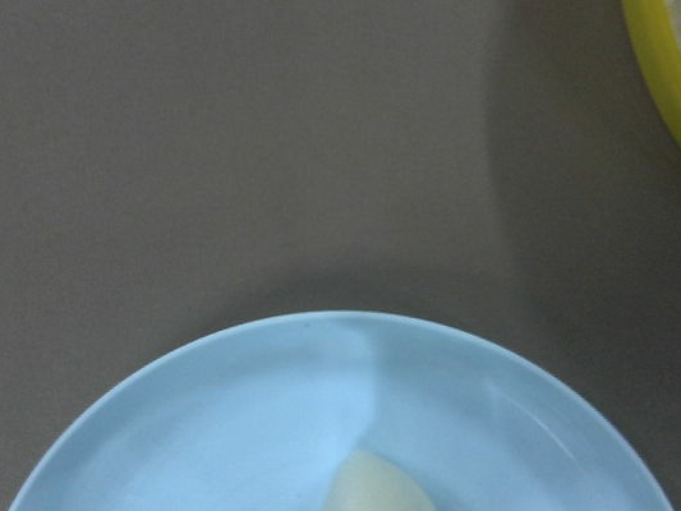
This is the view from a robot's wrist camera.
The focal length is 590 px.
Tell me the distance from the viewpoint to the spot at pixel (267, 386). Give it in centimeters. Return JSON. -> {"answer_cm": 16.0}
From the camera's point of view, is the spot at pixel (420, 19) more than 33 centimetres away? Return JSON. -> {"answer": false}
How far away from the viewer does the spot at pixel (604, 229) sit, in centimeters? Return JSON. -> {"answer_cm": 16.9}
